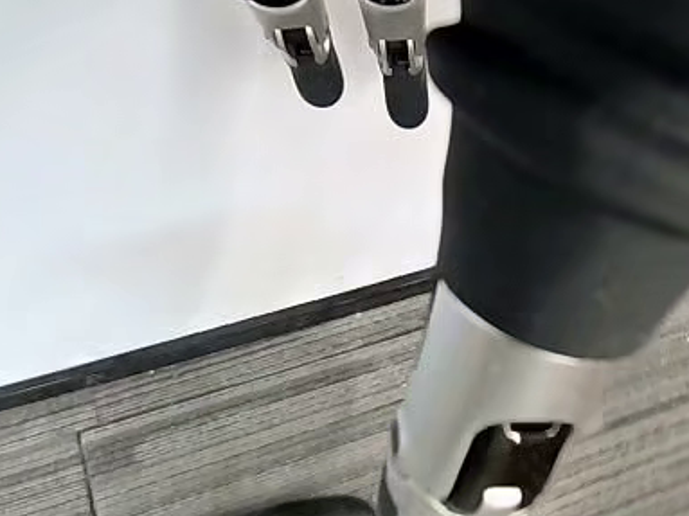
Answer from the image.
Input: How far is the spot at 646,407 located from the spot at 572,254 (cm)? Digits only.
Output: 58.5
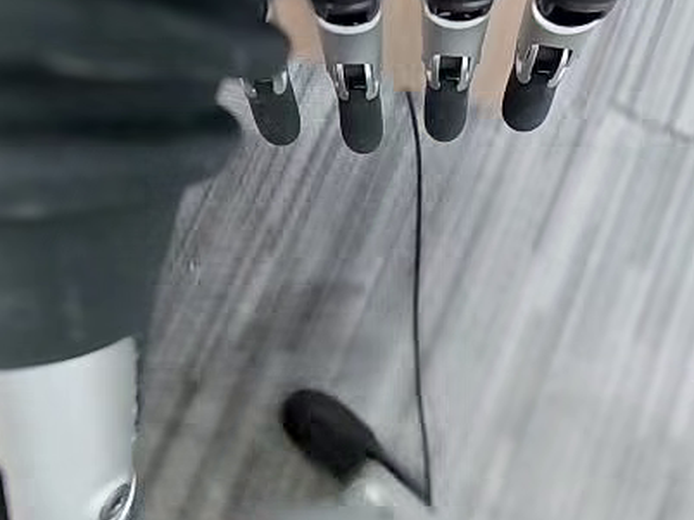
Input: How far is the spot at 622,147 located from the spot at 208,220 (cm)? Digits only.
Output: 48.6
